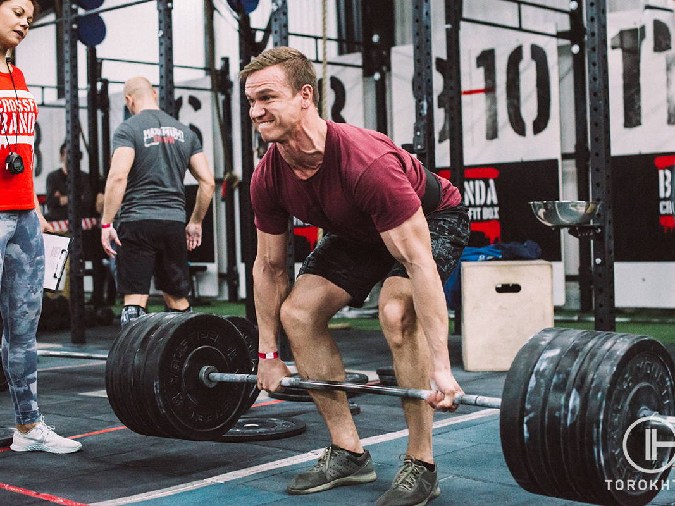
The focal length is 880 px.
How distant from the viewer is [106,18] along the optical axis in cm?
1019

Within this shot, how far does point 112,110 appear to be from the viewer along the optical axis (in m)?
9.41

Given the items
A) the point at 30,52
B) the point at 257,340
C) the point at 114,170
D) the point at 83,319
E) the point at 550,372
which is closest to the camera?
the point at 550,372

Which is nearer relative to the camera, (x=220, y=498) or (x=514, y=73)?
(x=220, y=498)

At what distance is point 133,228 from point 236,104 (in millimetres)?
5170

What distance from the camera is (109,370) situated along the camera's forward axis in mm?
2472

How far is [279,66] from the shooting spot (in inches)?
77.9

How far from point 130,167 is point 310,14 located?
5.31 metres

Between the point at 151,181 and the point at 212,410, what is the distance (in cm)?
136

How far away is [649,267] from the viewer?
21.1 ft

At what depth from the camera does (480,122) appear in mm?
7024

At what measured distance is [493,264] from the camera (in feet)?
14.0

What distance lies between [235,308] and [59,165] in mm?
3699

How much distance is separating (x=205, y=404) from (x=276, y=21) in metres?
2.31

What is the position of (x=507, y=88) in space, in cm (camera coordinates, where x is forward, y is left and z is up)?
(686, -132, 128)

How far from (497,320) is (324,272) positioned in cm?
219

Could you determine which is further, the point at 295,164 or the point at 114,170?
the point at 114,170

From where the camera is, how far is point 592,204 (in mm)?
3517

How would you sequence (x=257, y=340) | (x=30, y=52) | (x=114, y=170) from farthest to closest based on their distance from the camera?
(x=30, y=52), (x=114, y=170), (x=257, y=340)

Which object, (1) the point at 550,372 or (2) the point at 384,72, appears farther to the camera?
(2) the point at 384,72

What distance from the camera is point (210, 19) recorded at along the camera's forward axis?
17.1 feet

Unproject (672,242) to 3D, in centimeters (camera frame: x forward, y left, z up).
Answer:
(634, -240, 7)

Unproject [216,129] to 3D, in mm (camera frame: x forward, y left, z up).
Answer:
(8738, 1200, 1222)
